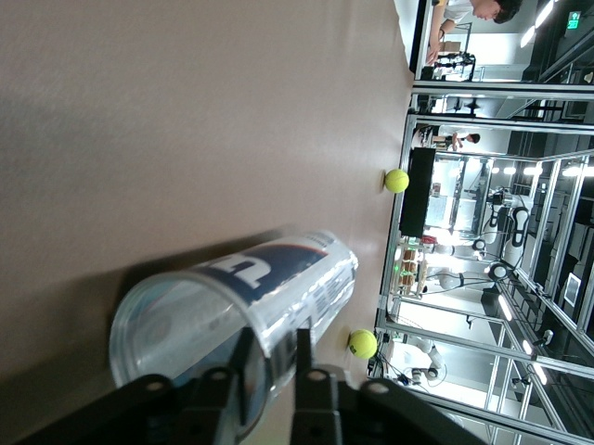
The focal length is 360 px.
the spot at 269,19 range from camera - 9.6 inches
distance camera to the spot at 530,429 - 50.0 inches
the spot at 342,299 vs the spot at 148,113 nearer camera - the spot at 148,113
the spot at 307,78 camera distance - 13.0 inches
